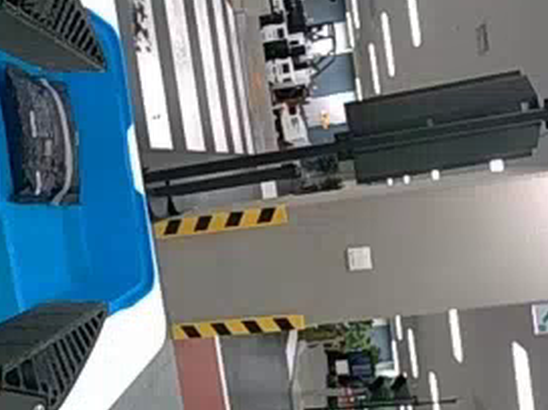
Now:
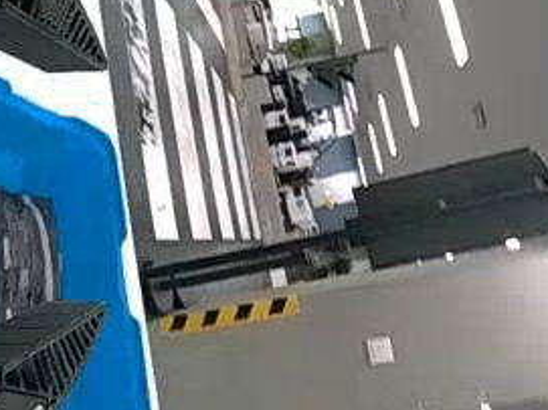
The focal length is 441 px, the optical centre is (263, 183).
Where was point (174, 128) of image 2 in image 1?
[170, 39]
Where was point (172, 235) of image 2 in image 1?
[167, 144]
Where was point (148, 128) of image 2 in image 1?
[143, 34]
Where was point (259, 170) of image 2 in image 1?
[255, 85]
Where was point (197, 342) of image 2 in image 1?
[189, 245]
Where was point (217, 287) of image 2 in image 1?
[210, 196]
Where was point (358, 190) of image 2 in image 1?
[351, 105]
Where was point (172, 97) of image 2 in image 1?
[168, 6]
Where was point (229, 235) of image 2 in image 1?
[222, 148]
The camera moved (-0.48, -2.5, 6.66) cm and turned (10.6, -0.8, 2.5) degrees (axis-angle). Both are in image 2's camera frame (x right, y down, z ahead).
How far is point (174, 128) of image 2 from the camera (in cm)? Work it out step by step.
Match in image 1: (170, 39)
Lens distortion: small
Without the rotation = (170, 39) rotated by (-10.6, 0.8, -2.5) degrees = (176, 129)
Parallax in x = 176 − 174 = 2 px, too small to triangulate
Depth by eye ≈ 350.5 cm
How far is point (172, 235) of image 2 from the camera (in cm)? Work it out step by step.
Match in image 1: (167, 144)
Lens distortion: small
Without the rotation = (167, 144) rotated by (-10.6, 0.8, -2.5) degrees = (173, 230)
Parallax in y = 230 − 235 = -5 px, too small to triangulate
Depth by eye ≈ 297.9 cm
